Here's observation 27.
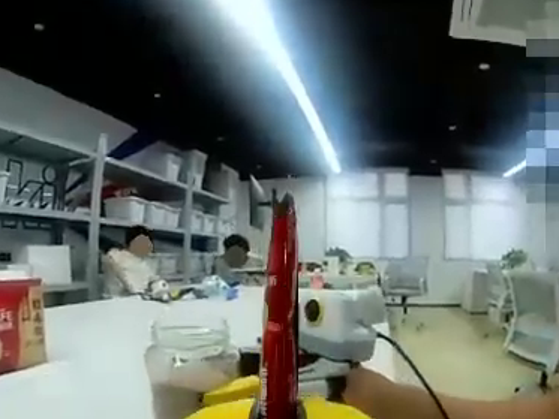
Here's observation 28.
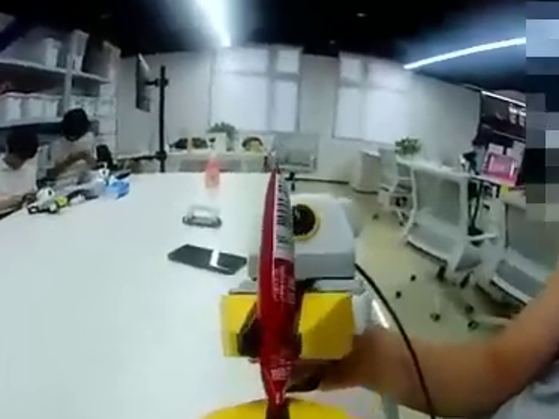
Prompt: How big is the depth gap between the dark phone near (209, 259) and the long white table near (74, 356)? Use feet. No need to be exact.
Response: Roughly 1 foot

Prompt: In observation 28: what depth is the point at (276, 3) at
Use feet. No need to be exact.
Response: Roughly 11 feet

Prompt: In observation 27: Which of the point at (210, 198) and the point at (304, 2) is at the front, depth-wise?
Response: The point at (304, 2)

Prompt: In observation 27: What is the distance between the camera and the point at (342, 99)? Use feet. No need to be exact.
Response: Roughly 11 feet

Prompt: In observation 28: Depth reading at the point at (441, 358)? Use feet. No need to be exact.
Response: Roughly 1 foot

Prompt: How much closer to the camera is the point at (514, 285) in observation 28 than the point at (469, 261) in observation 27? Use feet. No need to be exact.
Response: 11 feet

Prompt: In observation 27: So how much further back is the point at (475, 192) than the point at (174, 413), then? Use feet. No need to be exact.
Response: Roughly 15 feet

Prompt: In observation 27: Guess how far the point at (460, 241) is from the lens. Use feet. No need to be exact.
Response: Roughly 15 feet

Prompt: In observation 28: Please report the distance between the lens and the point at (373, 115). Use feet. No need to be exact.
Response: Roughly 17 feet

